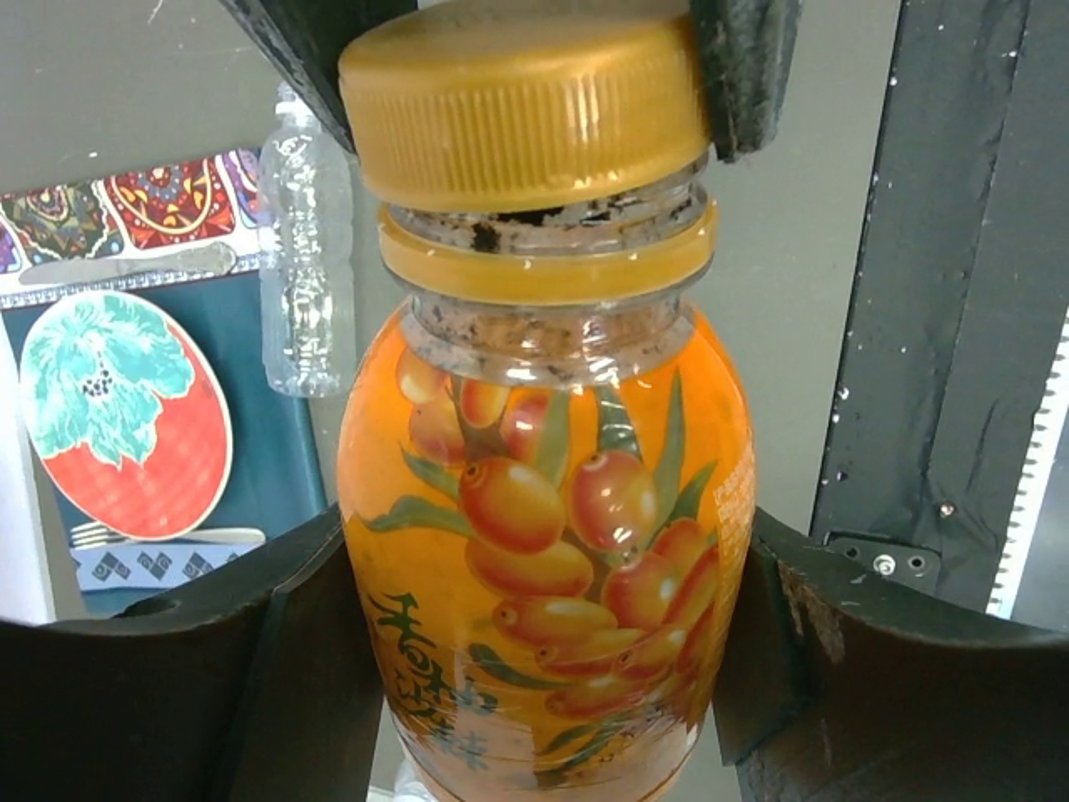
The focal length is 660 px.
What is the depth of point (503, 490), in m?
0.071
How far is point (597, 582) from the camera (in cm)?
7.3
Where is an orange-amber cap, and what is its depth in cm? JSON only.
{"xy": [488, 104], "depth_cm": 5.5}
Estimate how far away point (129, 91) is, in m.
0.503
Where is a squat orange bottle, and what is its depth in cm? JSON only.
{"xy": [547, 455], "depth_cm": 7.0}
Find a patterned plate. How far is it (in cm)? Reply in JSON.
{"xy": [127, 416], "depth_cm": 56.4}
